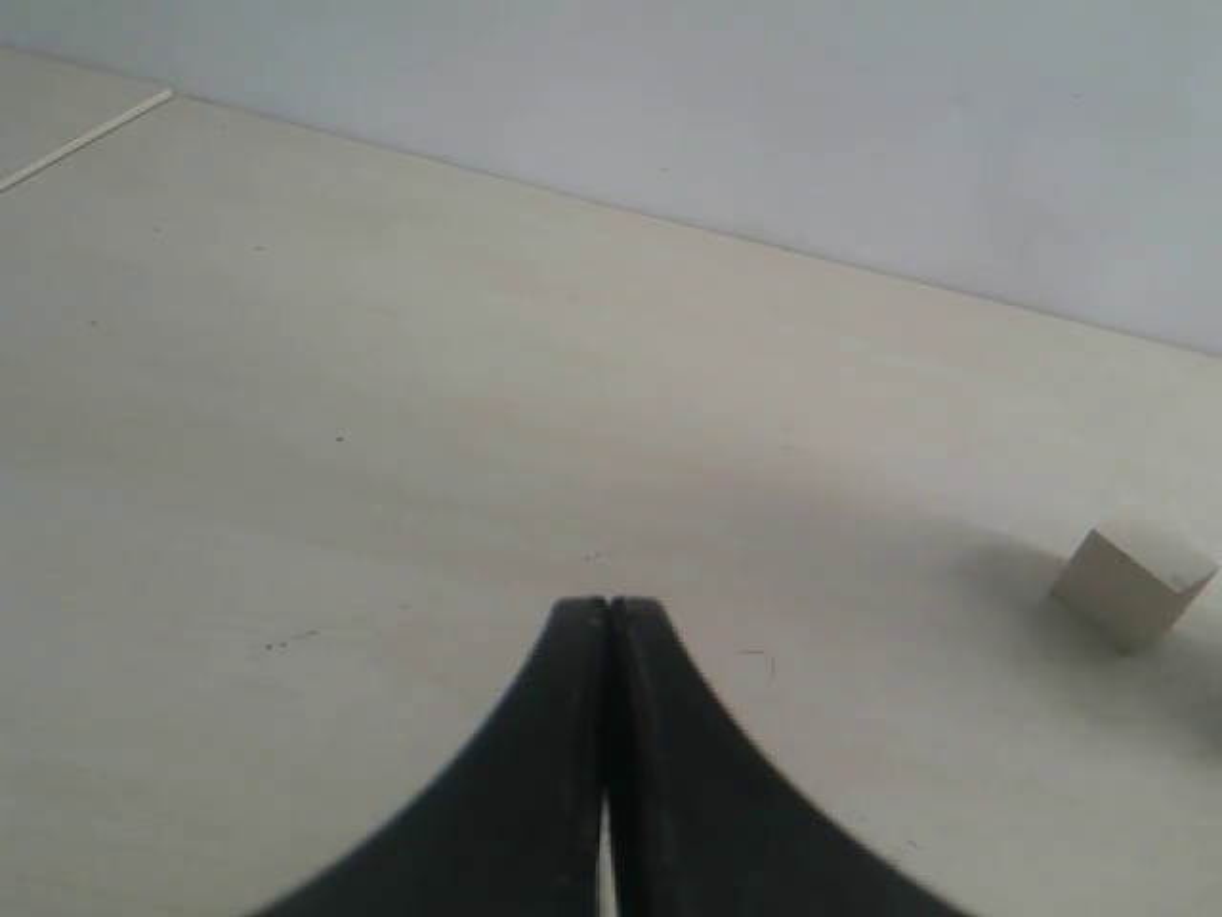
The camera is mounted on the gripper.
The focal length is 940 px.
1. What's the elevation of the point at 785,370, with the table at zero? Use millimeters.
Its height is 0 mm.
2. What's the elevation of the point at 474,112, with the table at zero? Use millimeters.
It's 41 mm up.
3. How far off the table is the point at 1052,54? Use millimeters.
Its height is 163 mm.
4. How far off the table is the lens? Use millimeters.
It's 271 mm up.
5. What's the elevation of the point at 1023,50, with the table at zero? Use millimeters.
It's 162 mm up.
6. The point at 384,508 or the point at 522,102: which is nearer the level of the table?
It's the point at 384,508.
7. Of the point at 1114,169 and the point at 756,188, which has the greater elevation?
The point at 1114,169 is higher.
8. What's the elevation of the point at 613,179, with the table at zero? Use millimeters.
It's 20 mm up.
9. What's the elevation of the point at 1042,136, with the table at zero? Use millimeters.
Its height is 116 mm.
